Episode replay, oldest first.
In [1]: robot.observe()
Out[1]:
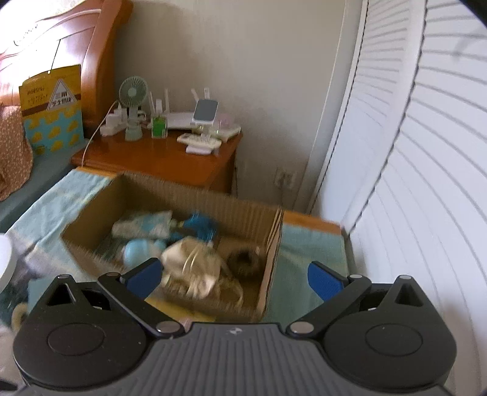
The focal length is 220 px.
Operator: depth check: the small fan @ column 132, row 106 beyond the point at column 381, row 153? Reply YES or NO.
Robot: YES
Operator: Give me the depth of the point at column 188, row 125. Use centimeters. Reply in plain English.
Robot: Approximately 72.4 centimeters.
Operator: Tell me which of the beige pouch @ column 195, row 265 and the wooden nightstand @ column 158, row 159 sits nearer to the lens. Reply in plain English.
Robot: Closer: the beige pouch
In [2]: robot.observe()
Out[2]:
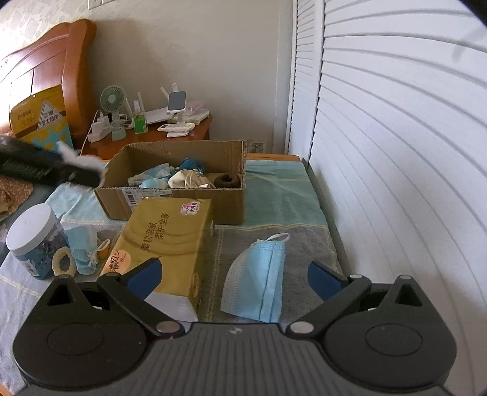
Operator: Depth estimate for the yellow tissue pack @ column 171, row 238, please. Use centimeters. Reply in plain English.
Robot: Somewhere near 21.8 centimeters.
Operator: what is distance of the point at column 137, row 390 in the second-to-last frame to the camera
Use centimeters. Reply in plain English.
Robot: It's 3.0 centimeters away.
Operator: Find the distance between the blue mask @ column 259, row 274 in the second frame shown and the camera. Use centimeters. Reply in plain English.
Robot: I'd estimate 21.2 centimeters.
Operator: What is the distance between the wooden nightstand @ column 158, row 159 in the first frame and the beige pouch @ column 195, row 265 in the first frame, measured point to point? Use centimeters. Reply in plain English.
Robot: About 45.6 centimeters, straight-line.
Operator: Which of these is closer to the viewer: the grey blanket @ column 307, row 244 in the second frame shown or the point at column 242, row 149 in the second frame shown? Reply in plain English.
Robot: Should be the grey blanket @ column 307, row 244 in the second frame shown.
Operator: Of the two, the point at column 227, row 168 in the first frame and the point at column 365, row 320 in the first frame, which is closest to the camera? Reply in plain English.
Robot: The point at column 365, row 320 in the first frame sits closer.
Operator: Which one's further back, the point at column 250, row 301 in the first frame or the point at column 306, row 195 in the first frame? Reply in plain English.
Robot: The farther one is the point at column 306, row 195 in the first frame.
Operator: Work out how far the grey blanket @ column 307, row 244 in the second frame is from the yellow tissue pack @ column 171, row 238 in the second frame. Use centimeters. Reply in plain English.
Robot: Approximately 16.6 centimeters.
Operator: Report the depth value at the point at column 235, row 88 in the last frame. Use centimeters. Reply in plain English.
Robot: The camera is 85.5 centimeters from the point at column 235, row 88 in the last frame.
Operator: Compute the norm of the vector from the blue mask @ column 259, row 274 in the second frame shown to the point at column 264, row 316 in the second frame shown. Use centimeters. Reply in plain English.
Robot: They're about 4.2 centimeters apart.
